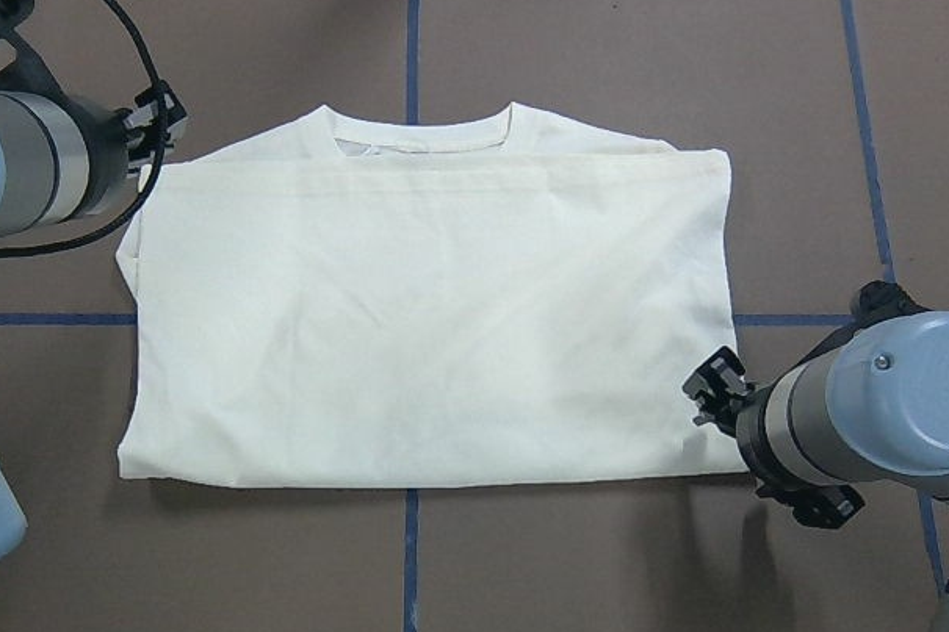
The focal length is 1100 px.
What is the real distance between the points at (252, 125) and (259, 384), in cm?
26.7
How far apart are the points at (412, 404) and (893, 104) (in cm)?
52.4
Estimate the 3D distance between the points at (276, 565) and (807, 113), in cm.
61.7
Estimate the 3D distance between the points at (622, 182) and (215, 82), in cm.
37.4
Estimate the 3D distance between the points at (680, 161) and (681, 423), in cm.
24.1
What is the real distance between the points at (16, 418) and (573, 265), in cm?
46.5
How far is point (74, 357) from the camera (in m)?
0.89
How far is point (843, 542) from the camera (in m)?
0.84
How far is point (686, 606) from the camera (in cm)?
82.3
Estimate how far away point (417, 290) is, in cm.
89.9
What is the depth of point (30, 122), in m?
0.56
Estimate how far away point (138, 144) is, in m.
0.69
